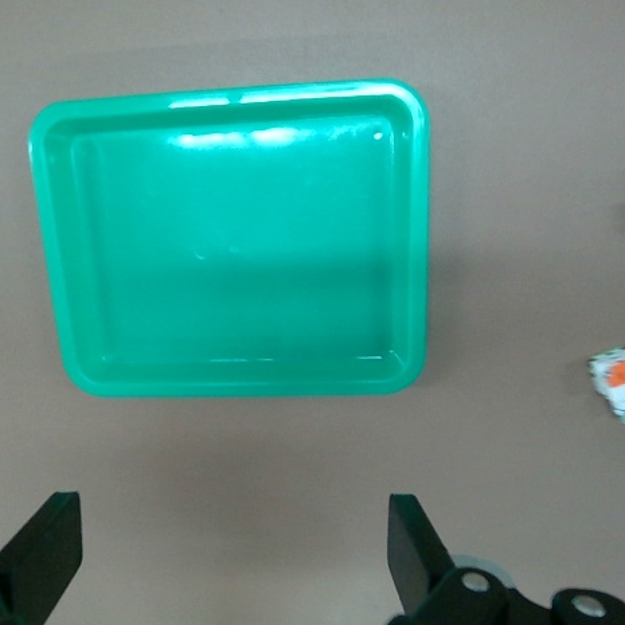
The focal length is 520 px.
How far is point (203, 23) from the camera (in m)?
0.431
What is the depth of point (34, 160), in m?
0.442
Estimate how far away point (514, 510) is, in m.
0.513
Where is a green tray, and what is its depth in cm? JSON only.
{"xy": [50, 222], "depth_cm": 45.4}
